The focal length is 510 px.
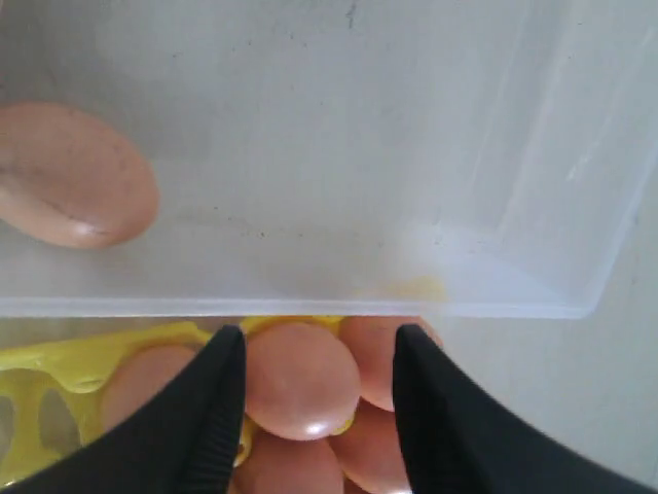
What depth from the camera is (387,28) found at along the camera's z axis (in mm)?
223

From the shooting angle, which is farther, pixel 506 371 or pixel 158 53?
pixel 506 371

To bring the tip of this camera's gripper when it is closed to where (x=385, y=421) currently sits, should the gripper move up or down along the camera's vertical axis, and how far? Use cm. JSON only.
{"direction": "down", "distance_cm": 5.3}

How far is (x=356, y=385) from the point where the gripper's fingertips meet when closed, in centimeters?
8.2

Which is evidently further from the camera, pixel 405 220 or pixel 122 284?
pixel 405 220

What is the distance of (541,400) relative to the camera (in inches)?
14.28

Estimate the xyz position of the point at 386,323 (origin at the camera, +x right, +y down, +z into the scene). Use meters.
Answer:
(0.025, 0.042, 0.219)

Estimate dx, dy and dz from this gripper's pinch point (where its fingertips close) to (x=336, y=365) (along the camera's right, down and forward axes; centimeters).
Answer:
(0.4, 2.2, 7.4)

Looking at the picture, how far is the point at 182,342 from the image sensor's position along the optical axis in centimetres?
19.9

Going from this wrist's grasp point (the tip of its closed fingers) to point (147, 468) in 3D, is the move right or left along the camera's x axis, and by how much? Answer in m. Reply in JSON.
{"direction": "left", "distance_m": 0.022}

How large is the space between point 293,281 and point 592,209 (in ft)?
0.679

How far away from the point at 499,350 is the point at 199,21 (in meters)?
0.259

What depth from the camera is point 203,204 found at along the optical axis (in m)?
0.209

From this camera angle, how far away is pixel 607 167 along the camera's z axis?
0.318 meters

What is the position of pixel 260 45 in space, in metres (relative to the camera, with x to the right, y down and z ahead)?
(-0.026, -0.071, 0.201)

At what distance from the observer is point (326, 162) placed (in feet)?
0.750

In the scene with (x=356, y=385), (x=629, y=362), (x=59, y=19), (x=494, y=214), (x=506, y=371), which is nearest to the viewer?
(x=59, y=19)

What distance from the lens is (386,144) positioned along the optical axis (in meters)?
0.240

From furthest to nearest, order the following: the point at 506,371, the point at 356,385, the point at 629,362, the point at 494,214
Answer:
the point at 629,362 > the point at 506,371 > the point at 494,214 > the point at 356,385

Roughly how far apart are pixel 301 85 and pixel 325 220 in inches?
2.44

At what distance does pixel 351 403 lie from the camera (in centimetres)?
19.0

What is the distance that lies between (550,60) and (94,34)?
0.221 meters

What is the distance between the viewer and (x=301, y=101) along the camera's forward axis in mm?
215

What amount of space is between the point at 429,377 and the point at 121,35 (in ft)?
0.514

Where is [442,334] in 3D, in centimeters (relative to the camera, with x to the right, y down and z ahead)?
(6.7, 6.4, 29.7)

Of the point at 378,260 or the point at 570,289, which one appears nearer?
the point at 378,260

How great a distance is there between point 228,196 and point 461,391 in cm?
14.7
